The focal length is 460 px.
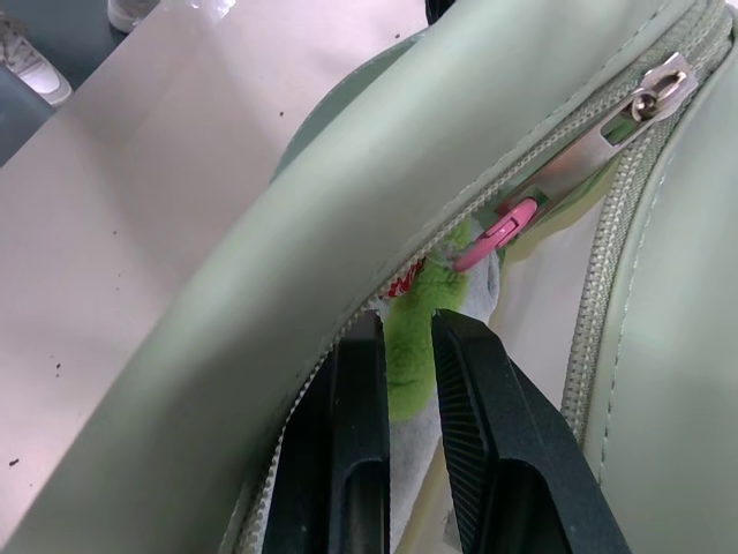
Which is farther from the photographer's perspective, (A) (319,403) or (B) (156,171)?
(B) (156,171)

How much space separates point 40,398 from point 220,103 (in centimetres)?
14.6

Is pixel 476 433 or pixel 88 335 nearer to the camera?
pixel 476 433

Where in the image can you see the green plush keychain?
(418,336)

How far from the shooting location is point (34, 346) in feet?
0.55

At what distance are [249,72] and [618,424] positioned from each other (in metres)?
0.22

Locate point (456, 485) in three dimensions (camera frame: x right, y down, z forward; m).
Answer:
(0.015, 0.033, 0.072)

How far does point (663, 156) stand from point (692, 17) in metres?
0.02

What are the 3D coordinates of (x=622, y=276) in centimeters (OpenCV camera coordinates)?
(4.5, 0.0, 7.9)

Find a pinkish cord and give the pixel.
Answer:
(497,233)

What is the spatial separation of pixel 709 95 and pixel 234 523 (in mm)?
114

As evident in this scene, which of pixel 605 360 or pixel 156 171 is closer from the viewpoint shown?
pixel 605 360

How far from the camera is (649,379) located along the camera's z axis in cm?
7.9

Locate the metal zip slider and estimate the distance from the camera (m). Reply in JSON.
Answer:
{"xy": [646, 98], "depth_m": 0.073}

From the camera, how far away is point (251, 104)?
221 millimetres

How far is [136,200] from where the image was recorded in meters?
0.19

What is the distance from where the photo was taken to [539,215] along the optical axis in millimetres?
96

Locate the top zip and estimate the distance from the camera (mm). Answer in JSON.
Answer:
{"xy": [604, 260], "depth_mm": 80}

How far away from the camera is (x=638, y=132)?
7.8cm

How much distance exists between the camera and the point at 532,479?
0.192 ft

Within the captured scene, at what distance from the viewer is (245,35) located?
0.23 metres
